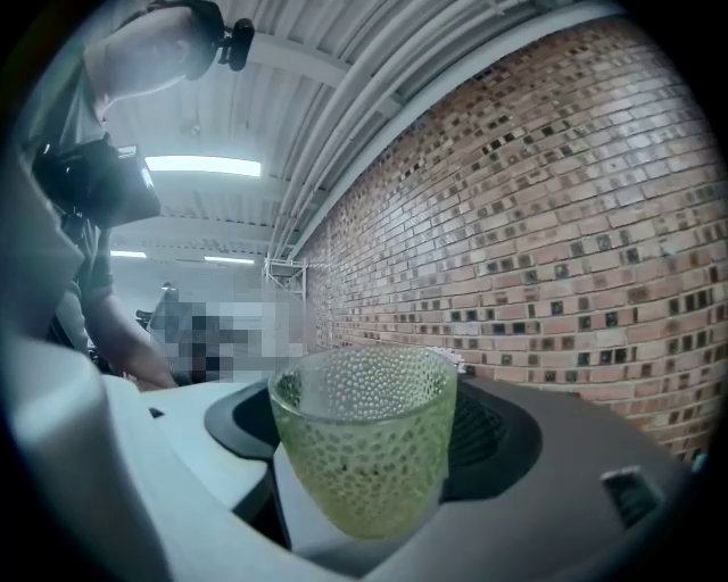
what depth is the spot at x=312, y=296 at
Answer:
Approx. 238 centimetres
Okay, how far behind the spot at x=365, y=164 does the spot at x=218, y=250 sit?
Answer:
Approx. 236 centimetres
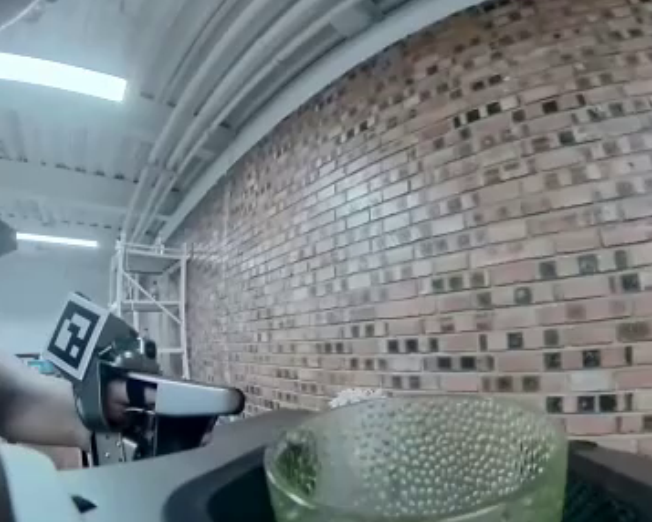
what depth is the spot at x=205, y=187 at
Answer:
Approx. 259 centimetres
